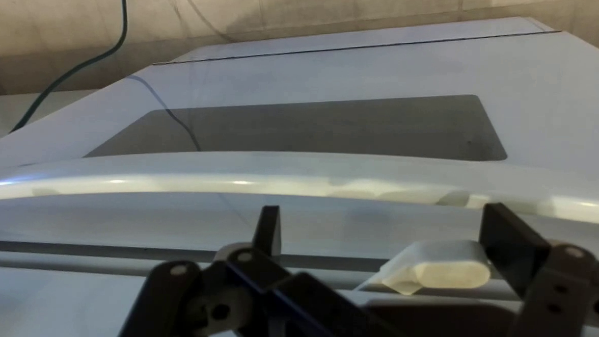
I need to know: is the spot at pixel (39,73) nearer the camera than the curved oven door handle at (289,184) is? No
Give the range difference of the spot at pixel (539,189) relative to the white knob at (448,274). 0.027 m
which one closer to camera, the spot at pixel (186,248) or the spot at pixel (206,296)? The spot at pixel (206,296)
Which is more close to camera, the spot at pixel (317,108) or the spot at pixel (210,260)? The spot at pixel (210,260)
